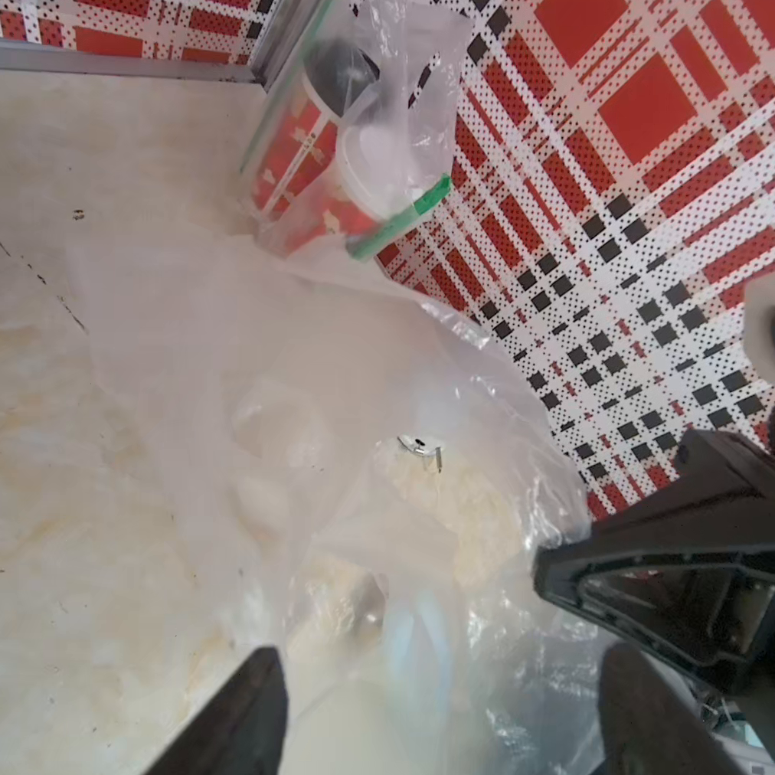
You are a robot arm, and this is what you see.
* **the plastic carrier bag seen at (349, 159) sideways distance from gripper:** 7.4cm left.
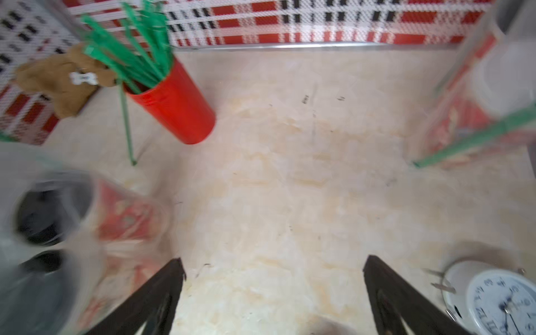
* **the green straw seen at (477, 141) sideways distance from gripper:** 23.2cm right.
